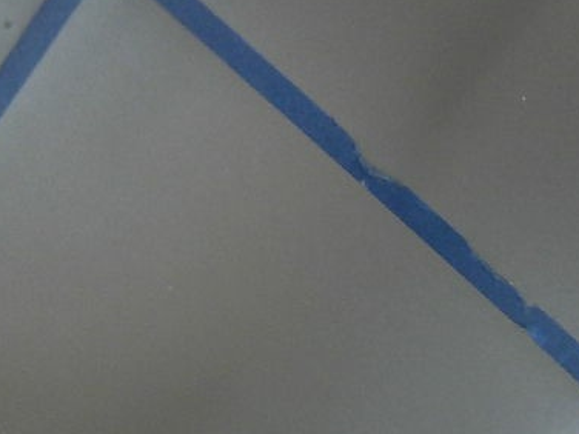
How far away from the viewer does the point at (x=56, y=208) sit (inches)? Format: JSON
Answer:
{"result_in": 10.6}
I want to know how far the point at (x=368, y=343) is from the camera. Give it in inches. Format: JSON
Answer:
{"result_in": 9.9}
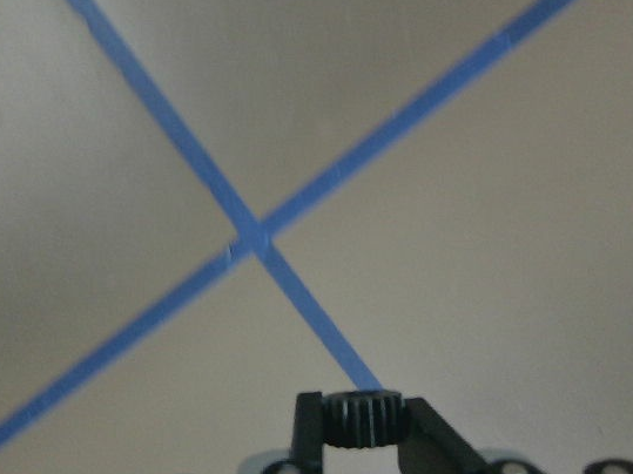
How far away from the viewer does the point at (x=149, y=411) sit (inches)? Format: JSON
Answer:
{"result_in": 10.5}
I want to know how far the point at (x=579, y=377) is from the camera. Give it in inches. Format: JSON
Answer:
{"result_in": 9.8}
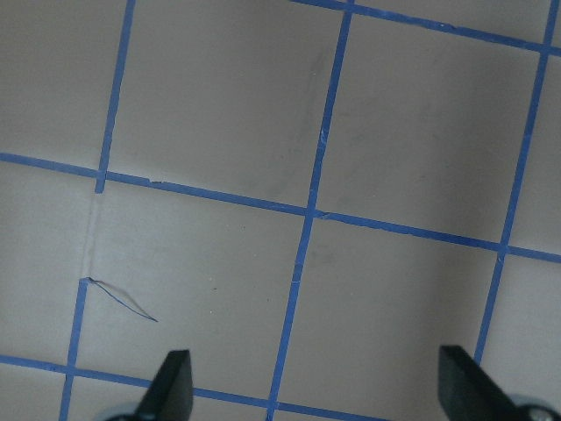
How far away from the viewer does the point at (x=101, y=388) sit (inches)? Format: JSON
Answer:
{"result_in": 19.3}
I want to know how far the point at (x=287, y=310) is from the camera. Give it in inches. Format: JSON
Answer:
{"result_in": 19.3}
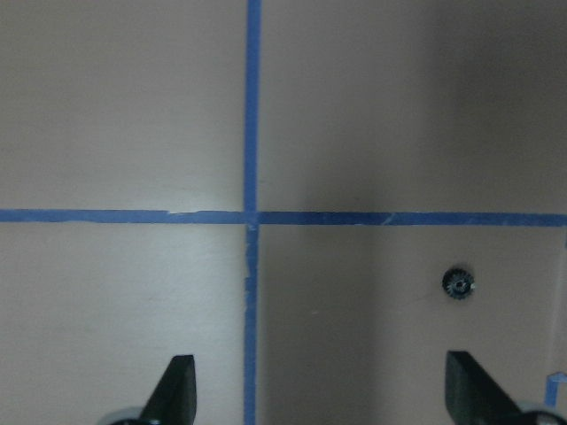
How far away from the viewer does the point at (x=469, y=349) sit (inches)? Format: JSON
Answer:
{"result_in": 13.2}
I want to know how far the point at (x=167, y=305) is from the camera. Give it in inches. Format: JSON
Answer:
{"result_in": 13.1}
